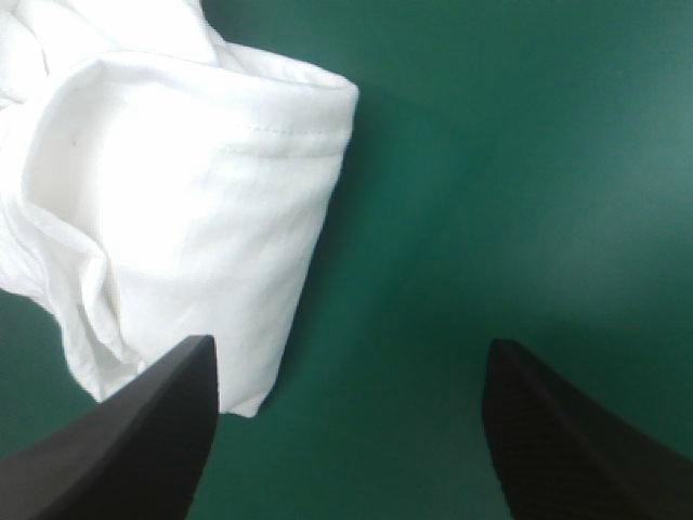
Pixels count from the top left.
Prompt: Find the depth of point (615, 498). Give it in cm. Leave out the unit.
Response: 6.7

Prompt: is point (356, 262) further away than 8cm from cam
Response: Yes.

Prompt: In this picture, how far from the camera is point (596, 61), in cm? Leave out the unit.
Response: 13.1

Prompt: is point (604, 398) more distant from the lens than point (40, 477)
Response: Yes.

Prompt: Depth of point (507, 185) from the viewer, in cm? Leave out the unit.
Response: 14.3

